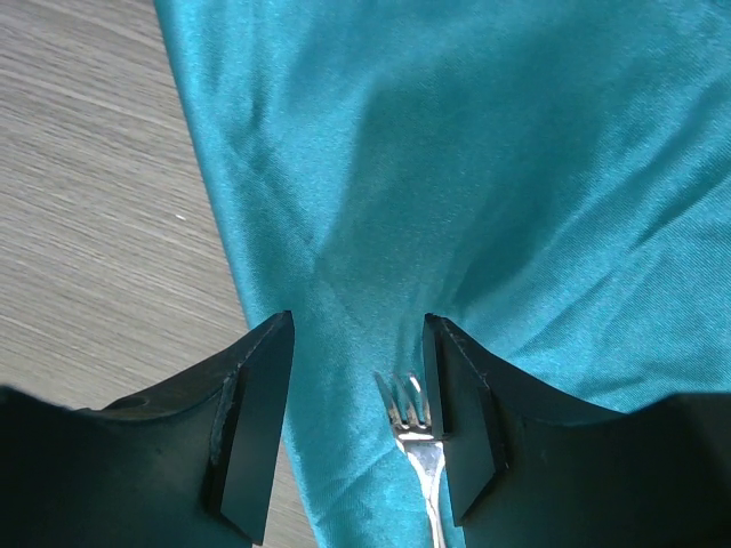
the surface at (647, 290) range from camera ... 143 mm
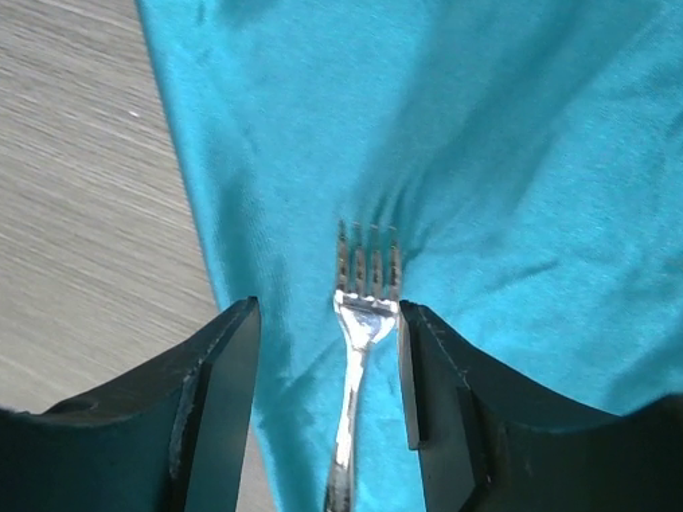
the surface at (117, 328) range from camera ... 270 mm
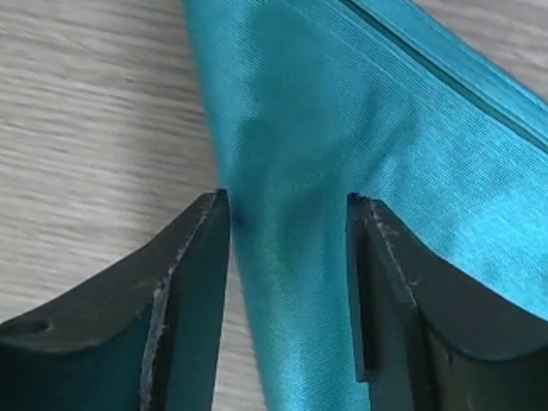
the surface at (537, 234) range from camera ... 172 mm
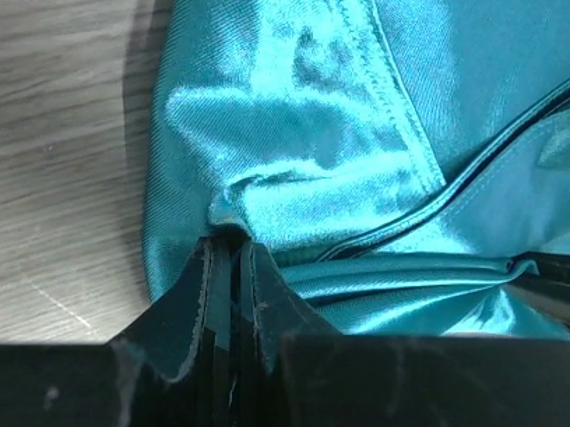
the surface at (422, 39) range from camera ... 147 mm
